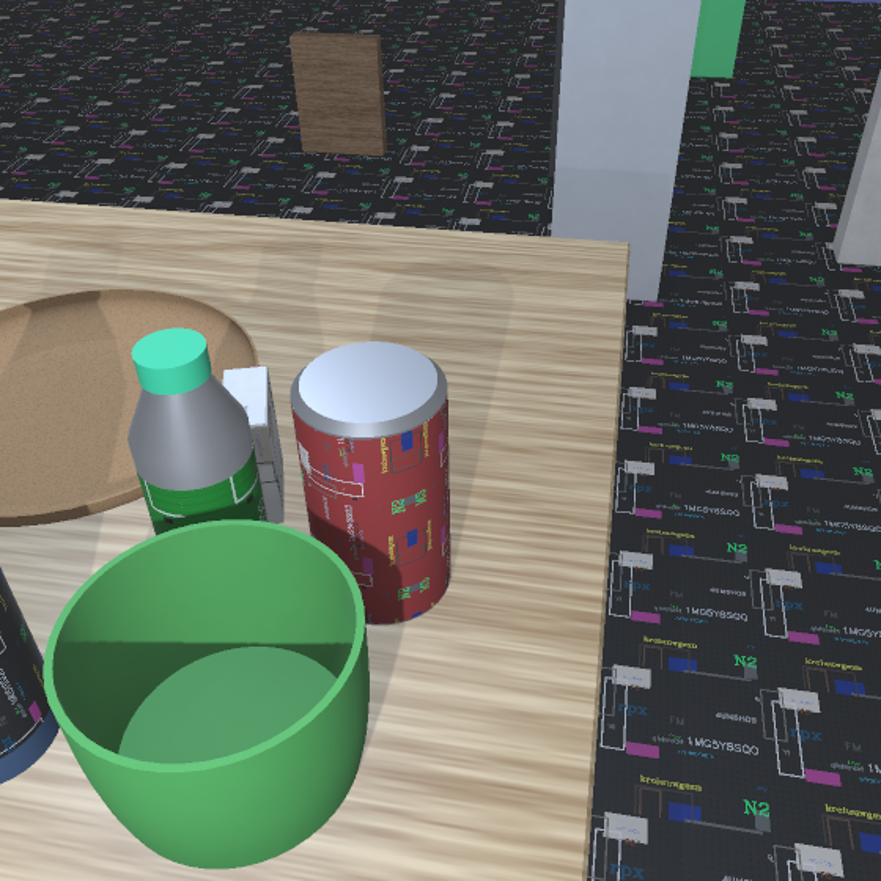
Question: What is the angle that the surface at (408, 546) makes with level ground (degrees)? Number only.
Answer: 90

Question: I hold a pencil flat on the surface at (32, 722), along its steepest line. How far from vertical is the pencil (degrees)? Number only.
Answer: 0

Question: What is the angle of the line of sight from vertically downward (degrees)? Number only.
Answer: 51

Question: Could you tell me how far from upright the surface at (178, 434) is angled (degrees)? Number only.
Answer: 26

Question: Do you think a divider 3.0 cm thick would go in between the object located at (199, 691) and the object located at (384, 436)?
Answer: nope

